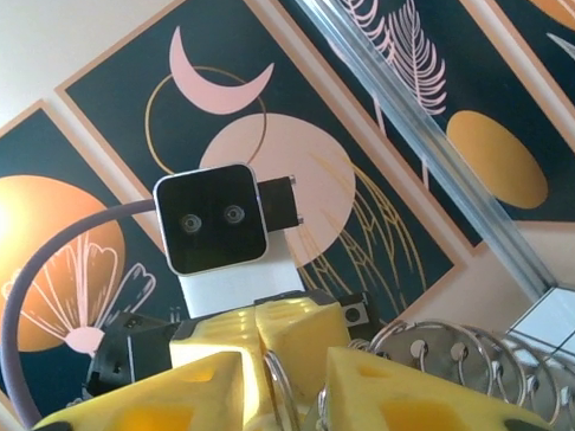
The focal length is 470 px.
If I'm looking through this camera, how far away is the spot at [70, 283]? Maybe 0.694 metres.
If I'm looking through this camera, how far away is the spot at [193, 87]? Maybe 0.721 metres.
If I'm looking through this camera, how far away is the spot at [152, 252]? Maybe 0.713 metres.
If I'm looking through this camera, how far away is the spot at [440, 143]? Maybe 0.755 metres.
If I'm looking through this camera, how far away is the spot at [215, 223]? Maybe 0.194 metres.
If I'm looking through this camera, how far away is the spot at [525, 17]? Maybe 0.461 metres.
